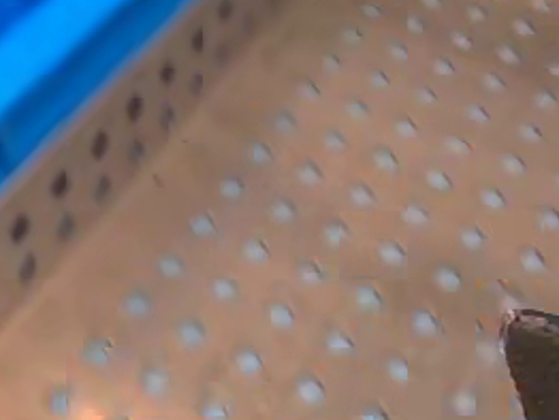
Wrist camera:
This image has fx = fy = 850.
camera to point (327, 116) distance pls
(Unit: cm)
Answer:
Somewhere near 26.1 centimetres.
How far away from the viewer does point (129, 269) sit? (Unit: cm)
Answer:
About 21.6 centimetres.
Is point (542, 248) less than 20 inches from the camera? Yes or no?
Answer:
Yes.
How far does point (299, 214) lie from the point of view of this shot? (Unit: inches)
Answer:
Around 9.2 inches.
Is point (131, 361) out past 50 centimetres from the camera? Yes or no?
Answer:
No.
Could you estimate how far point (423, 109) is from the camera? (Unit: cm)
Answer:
I'd estimate 26.6 centimetres.
